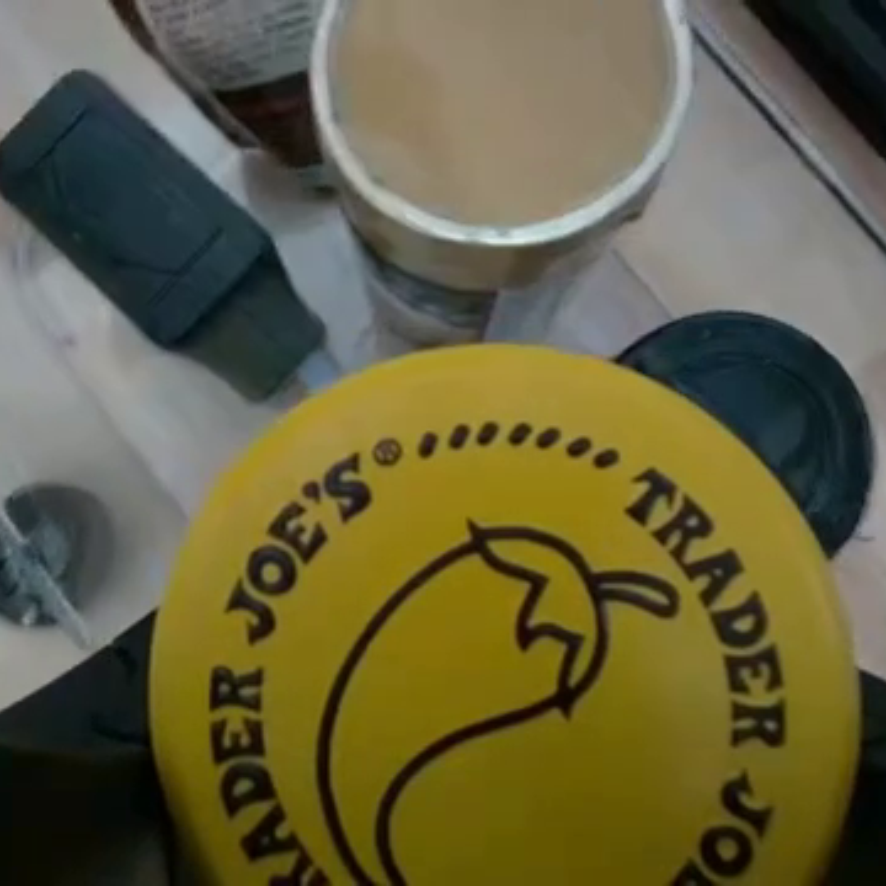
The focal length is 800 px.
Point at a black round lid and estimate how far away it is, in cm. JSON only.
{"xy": [729, 358], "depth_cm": 12.5}
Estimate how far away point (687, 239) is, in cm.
23.2
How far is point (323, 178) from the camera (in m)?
0.229
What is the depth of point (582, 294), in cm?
23.3
